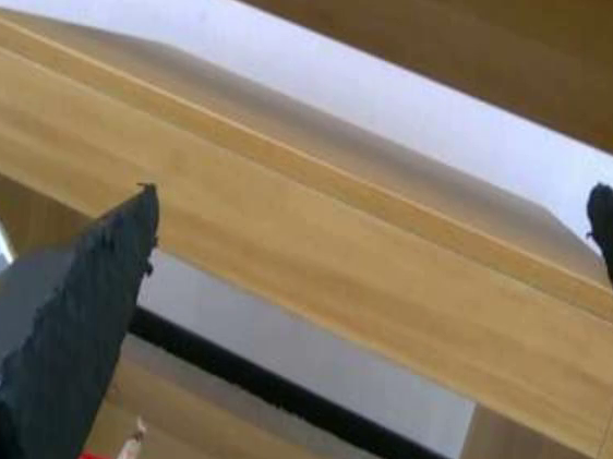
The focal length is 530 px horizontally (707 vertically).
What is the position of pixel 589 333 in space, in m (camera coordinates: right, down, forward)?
(0.182, 0.050, 0.330)

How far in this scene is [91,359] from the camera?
0.315 ft

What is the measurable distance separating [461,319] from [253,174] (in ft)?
0.515

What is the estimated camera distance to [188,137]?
368 mm

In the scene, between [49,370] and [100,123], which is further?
[100,123]

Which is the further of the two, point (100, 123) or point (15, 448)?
point (100, 123)

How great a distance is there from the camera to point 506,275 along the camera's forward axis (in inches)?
13.22

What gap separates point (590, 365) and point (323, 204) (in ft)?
0.624

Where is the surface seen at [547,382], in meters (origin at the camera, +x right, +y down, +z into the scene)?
(0.157, 0.075, 0.339)

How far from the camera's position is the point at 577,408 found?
337 mm

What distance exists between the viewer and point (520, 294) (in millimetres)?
336

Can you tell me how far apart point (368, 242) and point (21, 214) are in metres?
0.357

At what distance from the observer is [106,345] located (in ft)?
0.336

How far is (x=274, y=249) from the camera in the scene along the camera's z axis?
363mm

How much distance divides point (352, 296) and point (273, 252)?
5.9 cm

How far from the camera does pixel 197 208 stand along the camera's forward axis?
0.371 metres

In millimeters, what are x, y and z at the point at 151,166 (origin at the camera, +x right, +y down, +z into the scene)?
(-108, -34, 375)

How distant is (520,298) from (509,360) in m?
0.032

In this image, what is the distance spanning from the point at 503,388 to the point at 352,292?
11.0cm

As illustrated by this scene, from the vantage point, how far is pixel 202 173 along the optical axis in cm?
36.8

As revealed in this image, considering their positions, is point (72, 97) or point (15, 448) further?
point (72, 97)
